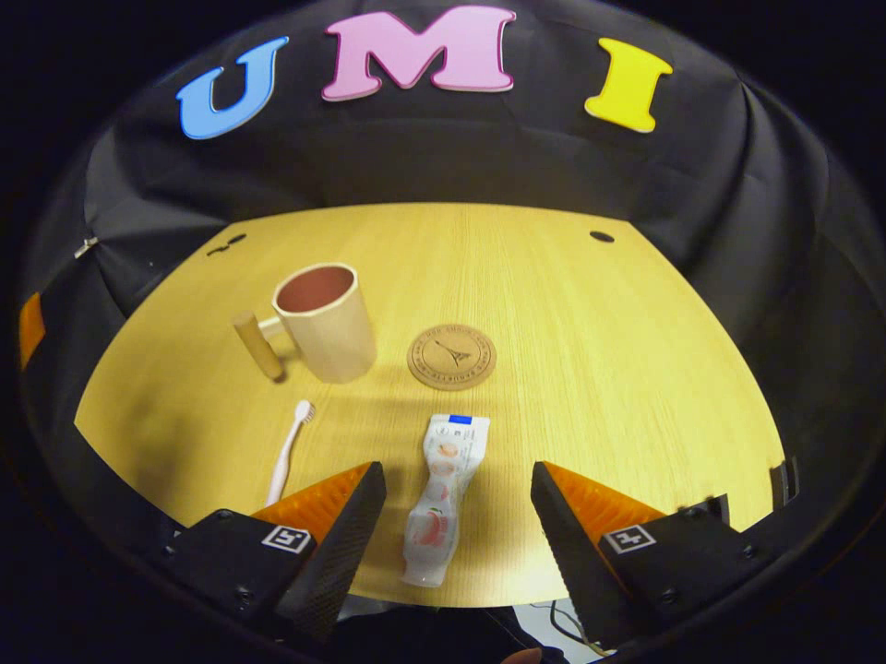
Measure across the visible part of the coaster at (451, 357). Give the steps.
Real span ≈ 9.4 cm
Edges: (407, 357), (496, 357)
Apparent span = 496 - 407 = 89 px
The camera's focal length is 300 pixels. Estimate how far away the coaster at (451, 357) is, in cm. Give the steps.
Depth = focal length · real span / apparent span = 300 · 9.4 / 89 = 31.7 cm
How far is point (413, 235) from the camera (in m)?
0.535
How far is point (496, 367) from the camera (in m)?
0.300
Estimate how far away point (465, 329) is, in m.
0.343
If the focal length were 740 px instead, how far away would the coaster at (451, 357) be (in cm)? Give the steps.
Depth = focal length · real span / apparent span = 740 · 9.4 / 89 = 78.2 cm
